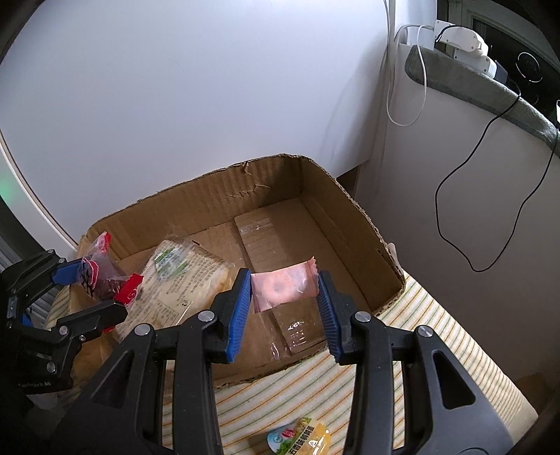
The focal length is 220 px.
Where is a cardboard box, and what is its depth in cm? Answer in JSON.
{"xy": [269, 214], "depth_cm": 23.3}
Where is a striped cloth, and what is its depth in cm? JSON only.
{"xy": [315, 387], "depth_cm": 12.6}
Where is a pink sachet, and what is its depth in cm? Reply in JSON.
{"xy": [296, 281], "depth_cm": 11.5}
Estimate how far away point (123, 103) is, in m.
0.151
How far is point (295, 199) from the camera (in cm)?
24.5
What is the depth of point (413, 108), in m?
0.325
